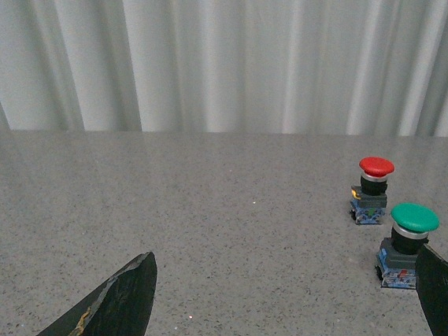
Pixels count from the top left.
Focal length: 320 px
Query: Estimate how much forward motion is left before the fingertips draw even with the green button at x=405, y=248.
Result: The green button at x=405, y=248: 13.6 cm.
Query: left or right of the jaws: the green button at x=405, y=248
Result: Looks like right.
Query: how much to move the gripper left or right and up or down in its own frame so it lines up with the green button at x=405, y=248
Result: Move the gripper 12.7 cm right and 10.9 cm down.
